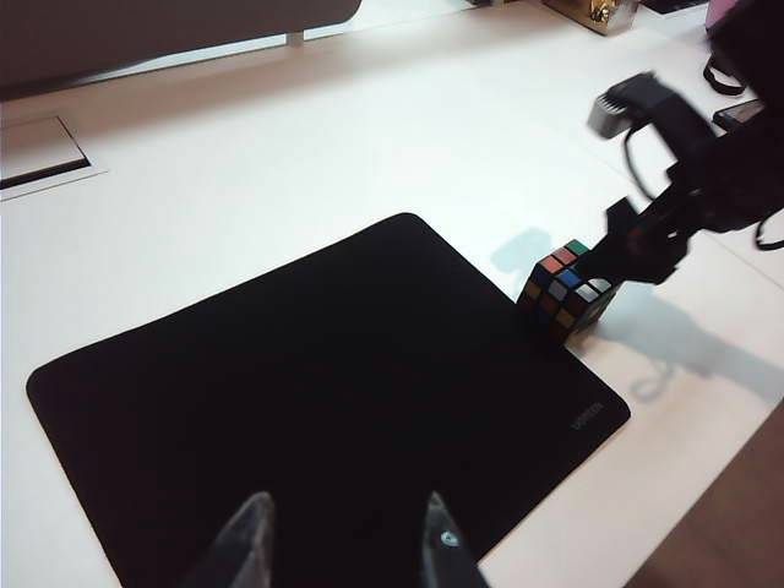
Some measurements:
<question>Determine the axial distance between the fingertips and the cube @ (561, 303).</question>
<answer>About 344 mm along the axis.</answer>
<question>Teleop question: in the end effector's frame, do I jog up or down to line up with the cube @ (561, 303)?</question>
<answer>It's down in the gripper's frame.</answer>
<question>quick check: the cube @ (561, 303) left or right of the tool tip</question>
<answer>From what I can see, right.</answer>
